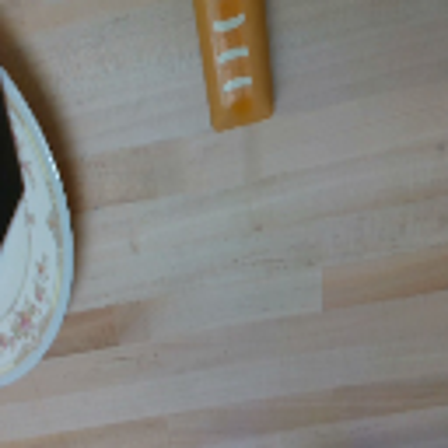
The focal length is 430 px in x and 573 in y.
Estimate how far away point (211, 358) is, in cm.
33.0
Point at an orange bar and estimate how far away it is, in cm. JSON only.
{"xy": [236, 61], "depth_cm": 24.1}
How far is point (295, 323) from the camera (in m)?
0.318
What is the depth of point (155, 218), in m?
0.292
